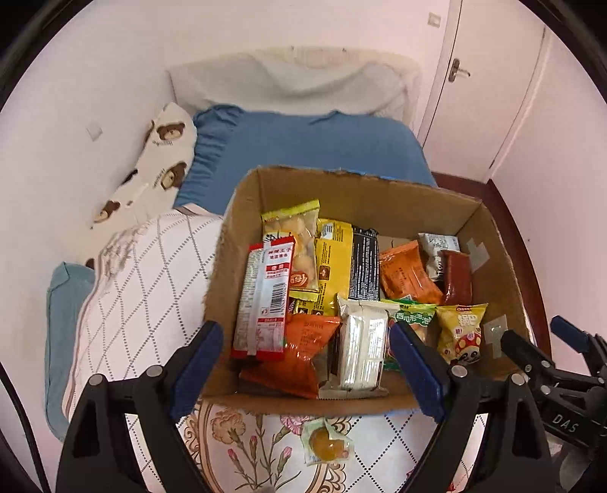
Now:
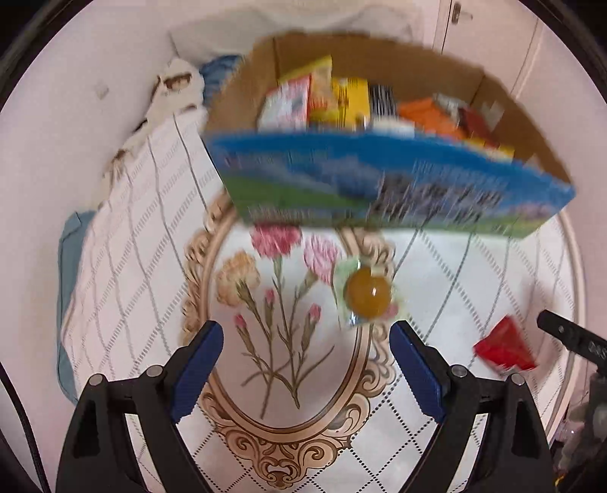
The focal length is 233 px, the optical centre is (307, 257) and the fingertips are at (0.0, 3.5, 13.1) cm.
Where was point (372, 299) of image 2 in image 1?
[330, 448]
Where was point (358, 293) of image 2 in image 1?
[320, 443]
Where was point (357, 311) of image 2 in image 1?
[318, 454]
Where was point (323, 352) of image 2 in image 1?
[293, 474]
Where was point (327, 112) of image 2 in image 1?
[307, 289]
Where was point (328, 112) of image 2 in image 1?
[308, 289]
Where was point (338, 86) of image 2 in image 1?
[323, 242]
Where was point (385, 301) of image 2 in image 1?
[340, 449]
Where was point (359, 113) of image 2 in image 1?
[337, 299]
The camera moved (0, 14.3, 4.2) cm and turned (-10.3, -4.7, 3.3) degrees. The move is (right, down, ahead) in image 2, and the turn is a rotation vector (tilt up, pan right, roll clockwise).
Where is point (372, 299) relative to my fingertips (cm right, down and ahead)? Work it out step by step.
Same point in image 1: (330, 448)
Lens distortion: too large to triangulate
Estimated depth: about 17.1 cm
Right of the camera: about 5.0 cm
Down from the camera: about 3.2 cm
From the fingertips = (right, down, depth) - fingertips = (5.0, 3.2, 17.1) - (0.0, 3.5, 13.1) = (5.0, -0.3, 4.0) cm
Would closing now pinch that exact spot? no
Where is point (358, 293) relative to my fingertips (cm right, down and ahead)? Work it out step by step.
Same point in image 1: (320, 443)
Lens distortion: too large to triangulate
Estimated depth: about 17.9 cm
Right of the camera = (x - centre x) * depth / focal length = (358 - 307) * 17.9 / 233 = 3.9 cm
Down from the camera = (y - centre y) * depth / focal length = (293 - 257) * 17.9 / 233 = 2.8 cm
From the fingertips = (right, down, depth) - fingertips = (3.9, 2.8, 17.9) - (0.0, 3.5, 13.1) = (3.9, -0.7, 4.8) cm
Would closing now pinch that exact spot? no
